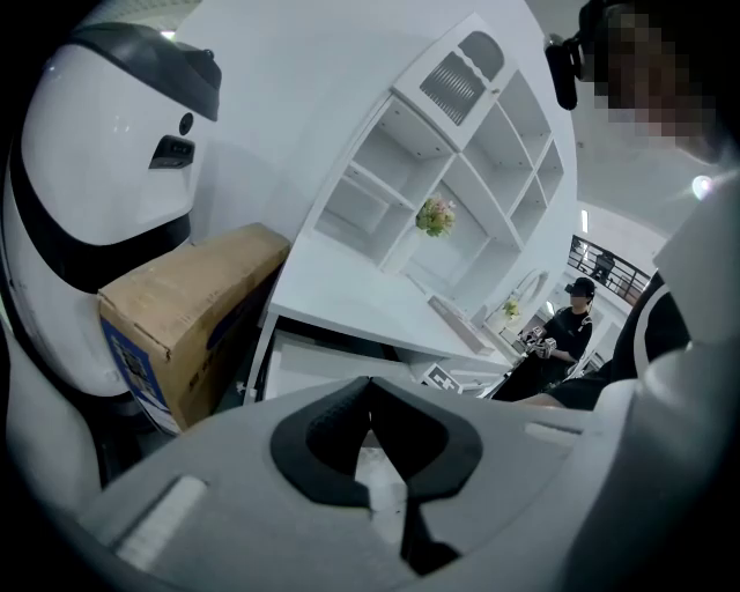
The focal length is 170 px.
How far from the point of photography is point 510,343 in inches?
51.87

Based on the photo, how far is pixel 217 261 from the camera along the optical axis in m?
0.303

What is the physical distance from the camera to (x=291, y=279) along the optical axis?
269mm

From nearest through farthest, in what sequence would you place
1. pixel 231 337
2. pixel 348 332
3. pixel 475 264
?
1. pixel 348 332
2. pixel 231 337
3. pixel 475 264

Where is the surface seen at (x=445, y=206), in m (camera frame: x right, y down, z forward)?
(0.273, -0.316, 0.564)

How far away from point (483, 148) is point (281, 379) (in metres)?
1.278

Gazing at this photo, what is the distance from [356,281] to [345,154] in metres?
0.375

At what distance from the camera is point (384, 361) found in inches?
17.14

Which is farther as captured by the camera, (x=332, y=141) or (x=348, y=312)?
(x=332, y=141)

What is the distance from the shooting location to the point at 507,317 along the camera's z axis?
52.95 inches

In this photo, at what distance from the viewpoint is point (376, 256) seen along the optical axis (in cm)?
68.3

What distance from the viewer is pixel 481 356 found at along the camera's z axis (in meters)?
0.500

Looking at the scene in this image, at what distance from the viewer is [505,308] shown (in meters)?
1.310

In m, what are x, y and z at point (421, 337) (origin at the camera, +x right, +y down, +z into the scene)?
(0.112, 0.095, 0.366)

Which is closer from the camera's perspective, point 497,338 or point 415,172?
point 415,172

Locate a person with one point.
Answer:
[572,324]

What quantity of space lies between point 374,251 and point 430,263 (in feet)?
1.454

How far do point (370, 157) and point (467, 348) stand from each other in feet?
2.651
